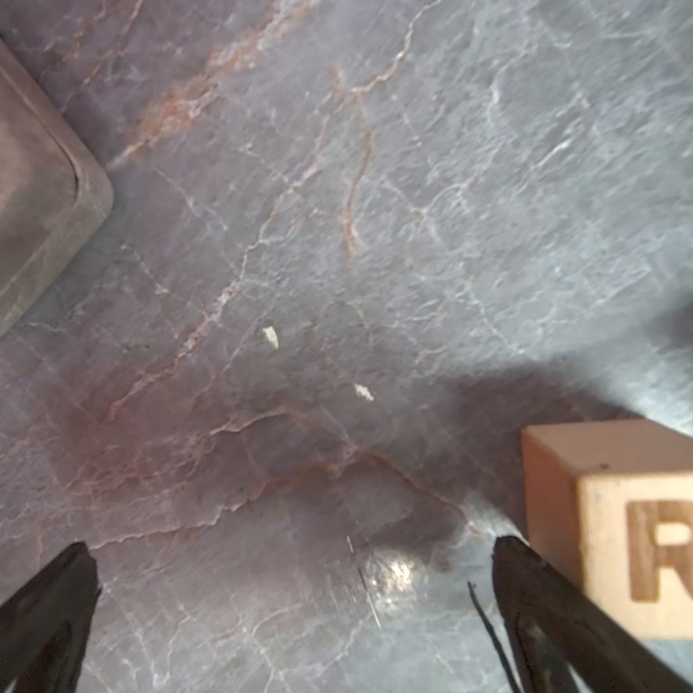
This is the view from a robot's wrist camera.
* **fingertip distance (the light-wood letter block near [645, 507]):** 0.070 m.
